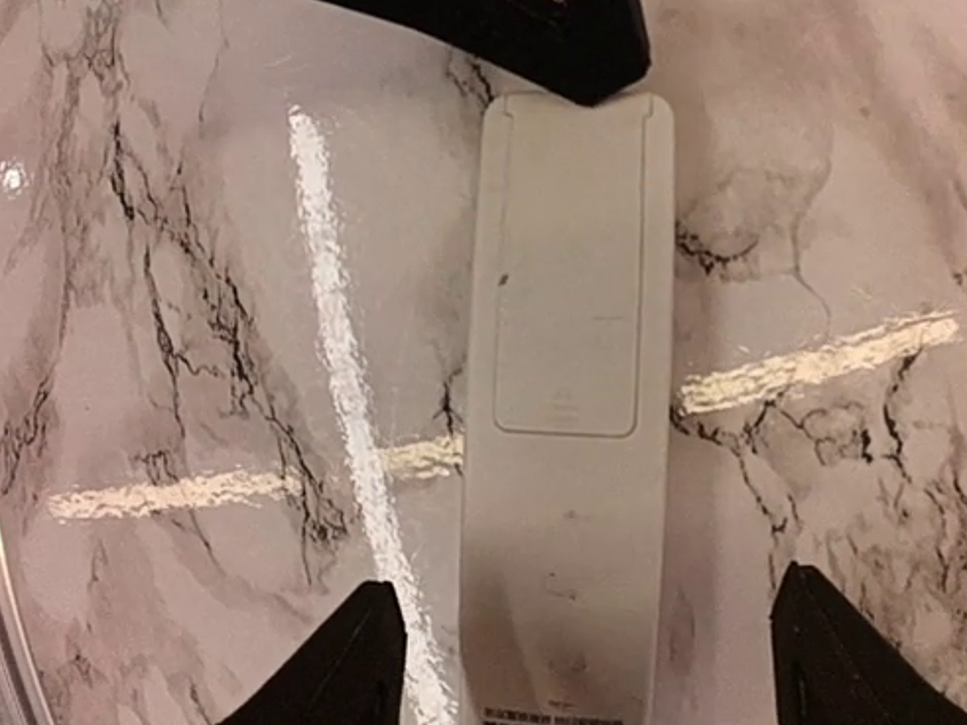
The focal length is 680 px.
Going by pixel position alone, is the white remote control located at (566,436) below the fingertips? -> No.
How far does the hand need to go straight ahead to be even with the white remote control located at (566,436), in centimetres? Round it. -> Estimated 3 cm.
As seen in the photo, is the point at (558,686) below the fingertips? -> Yes.
